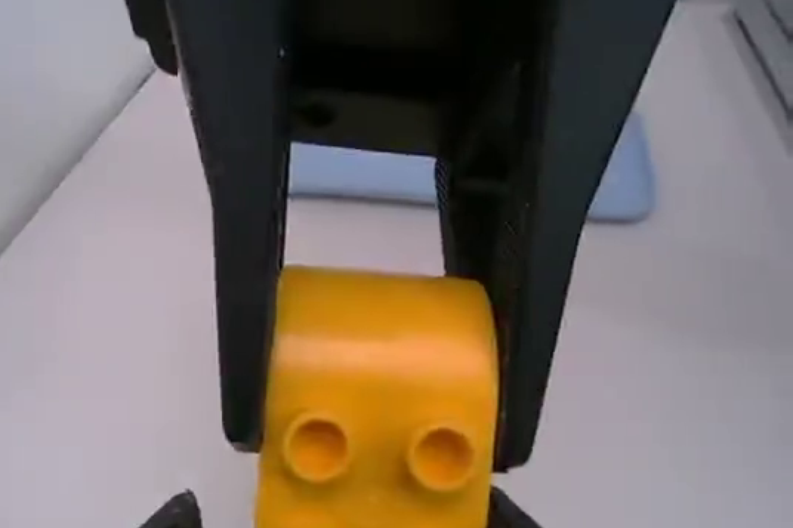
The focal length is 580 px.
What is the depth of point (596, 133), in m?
0.076
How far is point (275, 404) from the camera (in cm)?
7.7
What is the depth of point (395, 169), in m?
0.527
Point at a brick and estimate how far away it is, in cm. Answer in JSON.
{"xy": [375, 460], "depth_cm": 7.6}
